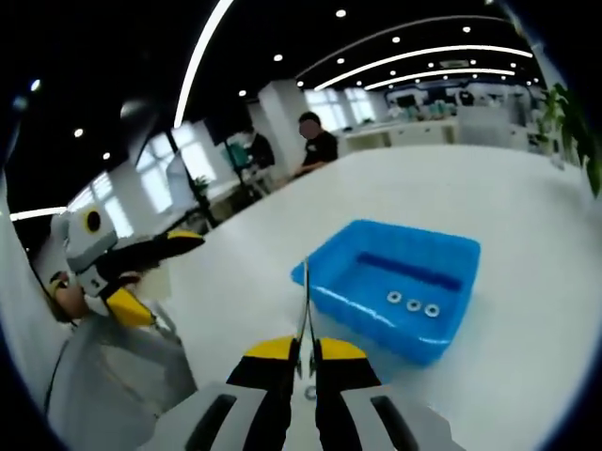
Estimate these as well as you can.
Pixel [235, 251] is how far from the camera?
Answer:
45.6cm.
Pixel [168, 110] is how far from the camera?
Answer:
234.6cm.
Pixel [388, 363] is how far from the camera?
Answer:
13.8cm.
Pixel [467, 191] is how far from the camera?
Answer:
31.3cm.
